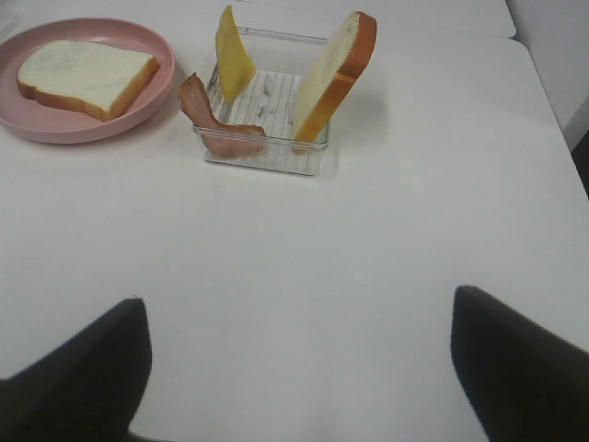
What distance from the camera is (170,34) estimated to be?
61.5 cm

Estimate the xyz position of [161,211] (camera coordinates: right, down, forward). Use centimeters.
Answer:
(-12.5, 0.6, 43.2)

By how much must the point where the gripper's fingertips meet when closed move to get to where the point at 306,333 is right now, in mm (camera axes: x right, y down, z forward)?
(9, 71, 245)

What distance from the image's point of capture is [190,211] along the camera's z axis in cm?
43.4

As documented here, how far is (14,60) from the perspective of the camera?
52.7cm

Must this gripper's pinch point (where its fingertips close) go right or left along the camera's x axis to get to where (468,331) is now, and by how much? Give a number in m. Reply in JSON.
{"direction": "right", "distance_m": 0.041}

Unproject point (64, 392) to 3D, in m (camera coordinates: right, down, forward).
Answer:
(-0.039, 0.032, 0.078)

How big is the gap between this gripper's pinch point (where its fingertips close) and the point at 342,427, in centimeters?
24.1

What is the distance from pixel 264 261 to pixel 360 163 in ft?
0.52

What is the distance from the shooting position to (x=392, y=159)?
1.631 feet

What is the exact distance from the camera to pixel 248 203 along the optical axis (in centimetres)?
44.4

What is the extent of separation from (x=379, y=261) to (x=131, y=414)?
326 mm

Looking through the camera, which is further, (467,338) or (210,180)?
(210,180)

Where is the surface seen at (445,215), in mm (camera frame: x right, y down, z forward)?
(148, 11, 453)

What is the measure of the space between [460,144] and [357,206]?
0.519 ft

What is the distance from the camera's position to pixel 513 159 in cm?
50.9

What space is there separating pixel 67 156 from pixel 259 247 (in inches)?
8.73

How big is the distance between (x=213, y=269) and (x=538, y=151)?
0.38 metres

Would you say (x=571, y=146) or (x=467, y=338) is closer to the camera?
(x=467, y=338)

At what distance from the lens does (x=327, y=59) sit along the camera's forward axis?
470 mm

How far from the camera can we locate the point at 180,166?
470 mm

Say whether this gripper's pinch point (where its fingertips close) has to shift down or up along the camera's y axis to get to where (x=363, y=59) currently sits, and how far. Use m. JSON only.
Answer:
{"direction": "up", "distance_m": 0.161}

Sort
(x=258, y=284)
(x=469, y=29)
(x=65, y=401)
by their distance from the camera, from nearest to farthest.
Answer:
(x=65, y=401)
(x=258, y=284)
(x=469, y=29)

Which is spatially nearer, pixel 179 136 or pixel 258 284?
pixel 258 284

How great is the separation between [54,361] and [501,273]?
40.2cm

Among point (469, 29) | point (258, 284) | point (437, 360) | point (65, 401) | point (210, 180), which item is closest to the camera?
point (65, 401)

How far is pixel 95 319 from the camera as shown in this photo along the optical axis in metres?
0.36
